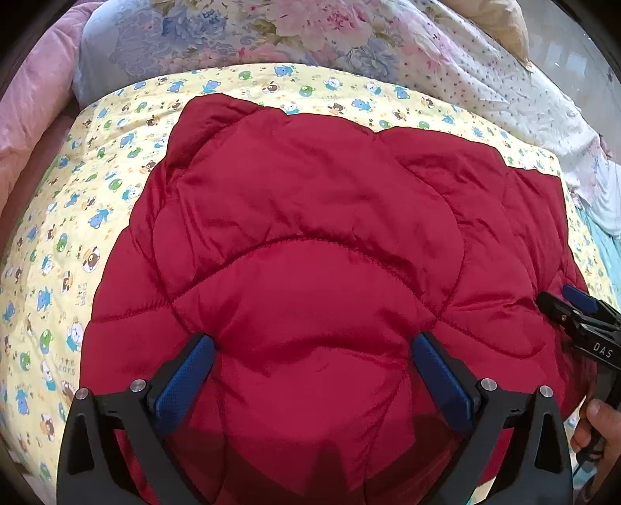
- Point to a yellow bear-print sheet, then give the depth in mm.
- column 116, row 163, 299 millimeters
- Less than 200 millimeters from the camera: is that where the surface at column 407, row 392 is? Return a boolean.
- true
